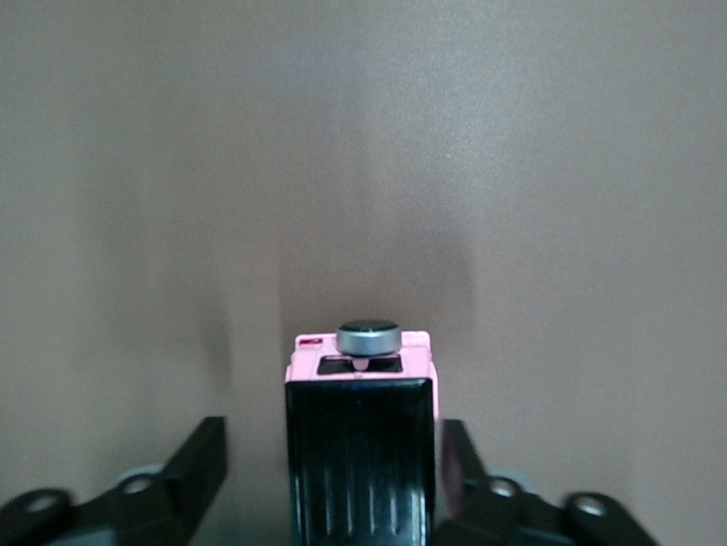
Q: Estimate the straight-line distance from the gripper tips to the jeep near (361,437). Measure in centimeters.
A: 4.3
